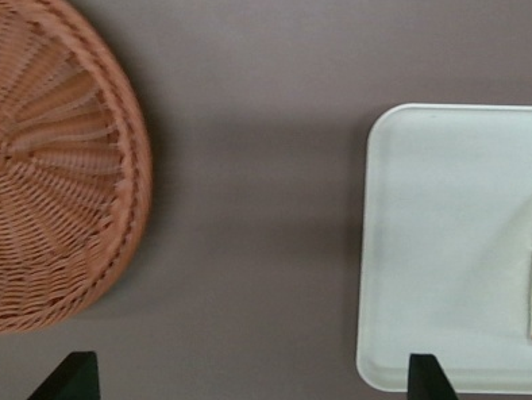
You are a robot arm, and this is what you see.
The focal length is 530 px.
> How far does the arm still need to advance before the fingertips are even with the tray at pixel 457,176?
Something like 277 mm.
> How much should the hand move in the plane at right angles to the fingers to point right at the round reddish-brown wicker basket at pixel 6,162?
I'd say 224 mm left and 31 mm up.
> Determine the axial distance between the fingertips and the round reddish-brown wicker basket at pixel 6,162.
The round reddish-brown wicker basket at pixel 6,162 is 273 mm ahead.
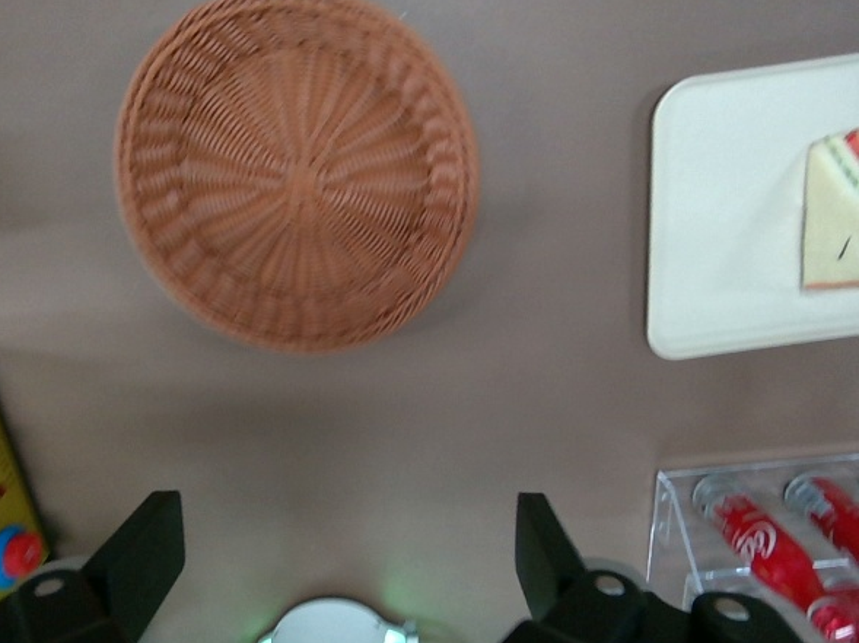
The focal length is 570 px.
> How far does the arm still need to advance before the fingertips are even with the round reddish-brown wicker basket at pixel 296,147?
Something like 352 mm.
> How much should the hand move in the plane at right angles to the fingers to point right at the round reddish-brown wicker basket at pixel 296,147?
I'd say 72 mm left and 144 mm up.
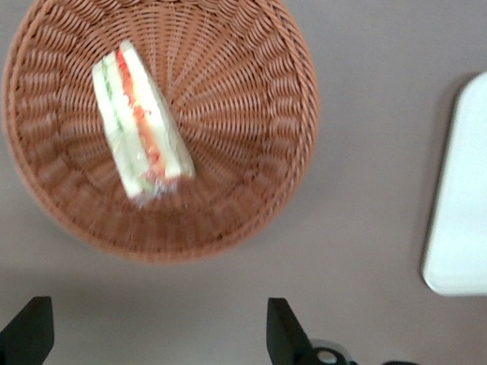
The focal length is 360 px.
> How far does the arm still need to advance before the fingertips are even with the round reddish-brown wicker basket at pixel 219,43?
Something like 218 mm.
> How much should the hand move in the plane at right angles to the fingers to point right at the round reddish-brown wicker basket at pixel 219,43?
I'd say 42 mm right and 158 mm up.
